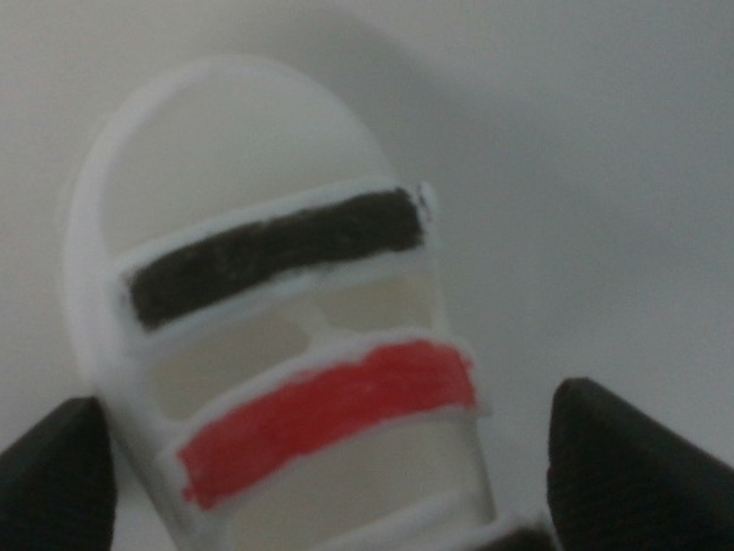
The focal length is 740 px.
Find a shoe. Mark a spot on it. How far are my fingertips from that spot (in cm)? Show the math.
Where the fingertips would meet: pixel (342, 437), depth ≈ 11.9 cm
Shoe: pixel (279, 338), depth ≈ 10.0 cm
Forward = object depth - fingertip depth = 10.0 - 11.9 = -1.9 cm
Right of the fingertips ≈ -0.9 cm
Down from the fingertips ≈ -1.8 cm
Total distance = sqrt(forward^2 + right^2 + down^2) = sqrt((-1.9)^2 + (-0.9)^2 + (-1.8)^2) = 2.8 cm
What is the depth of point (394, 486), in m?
0.11
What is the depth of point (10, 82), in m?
0.12
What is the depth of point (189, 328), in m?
0.09
